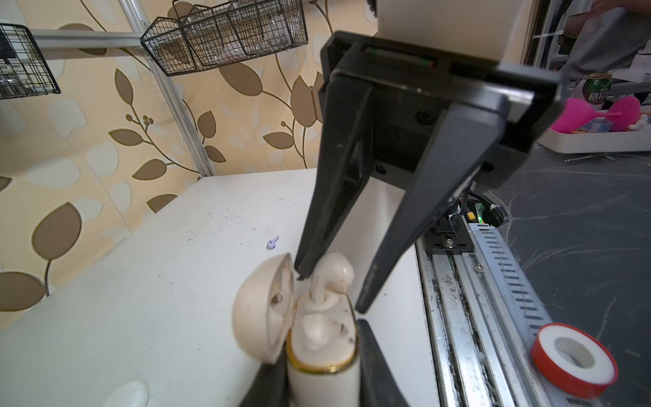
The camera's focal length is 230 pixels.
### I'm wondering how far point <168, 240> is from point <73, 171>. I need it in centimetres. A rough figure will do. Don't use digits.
twenty-six centimetres

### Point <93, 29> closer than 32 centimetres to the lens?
no

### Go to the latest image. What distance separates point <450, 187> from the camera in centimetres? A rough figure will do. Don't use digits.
eight centimetres

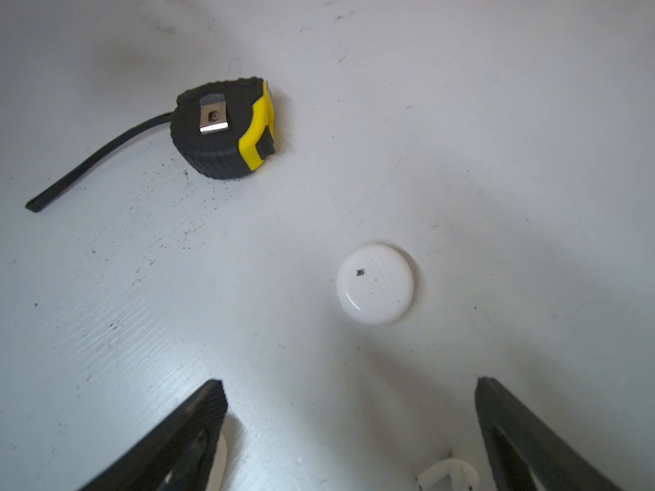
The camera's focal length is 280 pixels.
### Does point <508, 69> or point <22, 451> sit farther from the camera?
point <508, 69>

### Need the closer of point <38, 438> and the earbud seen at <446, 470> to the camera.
the earbud seen at <446, 470>

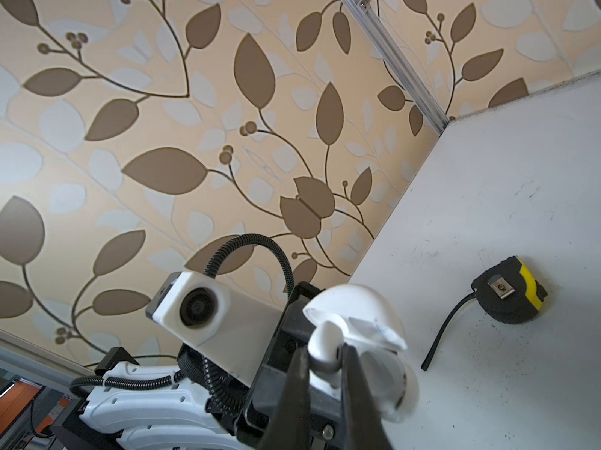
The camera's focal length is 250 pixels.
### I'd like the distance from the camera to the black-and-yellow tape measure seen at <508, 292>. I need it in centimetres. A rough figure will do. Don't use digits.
twenty-nine centimetres

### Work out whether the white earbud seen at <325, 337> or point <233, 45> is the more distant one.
point <233, 45>

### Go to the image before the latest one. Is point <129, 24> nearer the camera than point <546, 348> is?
no

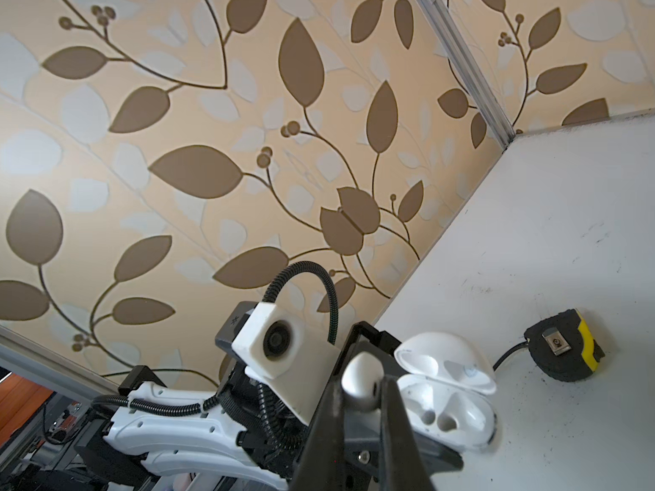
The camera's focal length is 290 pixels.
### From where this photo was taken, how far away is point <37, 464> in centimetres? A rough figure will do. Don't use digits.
seventy centimetres

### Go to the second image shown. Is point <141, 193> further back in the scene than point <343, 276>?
yes

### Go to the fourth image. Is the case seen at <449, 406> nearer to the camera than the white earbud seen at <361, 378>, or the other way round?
the white earbud

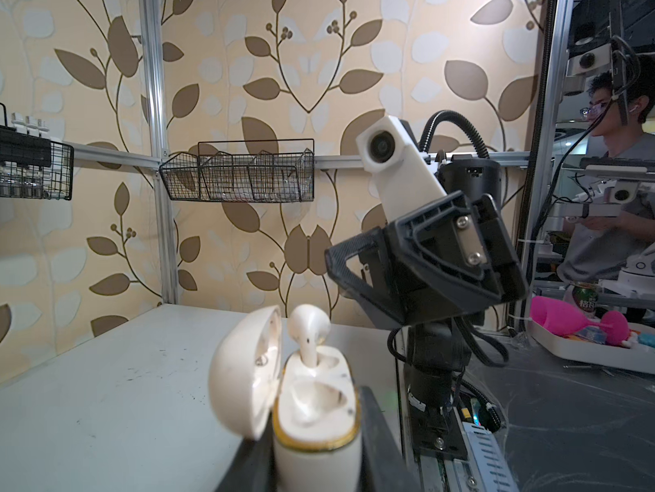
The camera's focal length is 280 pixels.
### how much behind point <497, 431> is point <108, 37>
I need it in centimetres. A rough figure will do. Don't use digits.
twenty-seven centimetres

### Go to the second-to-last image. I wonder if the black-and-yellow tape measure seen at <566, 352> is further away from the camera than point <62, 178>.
no

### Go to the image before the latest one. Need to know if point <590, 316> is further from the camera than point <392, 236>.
no

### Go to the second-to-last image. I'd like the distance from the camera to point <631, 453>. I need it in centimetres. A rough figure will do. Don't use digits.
twenty-four centimetres

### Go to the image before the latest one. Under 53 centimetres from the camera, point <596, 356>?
yes

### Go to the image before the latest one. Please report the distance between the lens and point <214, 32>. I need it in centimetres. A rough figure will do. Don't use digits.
fifty-five centimetres

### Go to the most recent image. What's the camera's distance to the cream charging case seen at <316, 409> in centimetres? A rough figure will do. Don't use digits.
seven centimetres

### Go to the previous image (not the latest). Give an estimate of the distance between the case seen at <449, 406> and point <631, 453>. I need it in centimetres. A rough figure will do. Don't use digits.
twenty-nine centimetres

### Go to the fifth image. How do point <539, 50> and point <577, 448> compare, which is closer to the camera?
point <577, 448>

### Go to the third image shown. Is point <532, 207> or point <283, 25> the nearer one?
point <532, 207>

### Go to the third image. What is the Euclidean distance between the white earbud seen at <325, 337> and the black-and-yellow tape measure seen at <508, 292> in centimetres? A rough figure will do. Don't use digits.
thirty-two centimetres

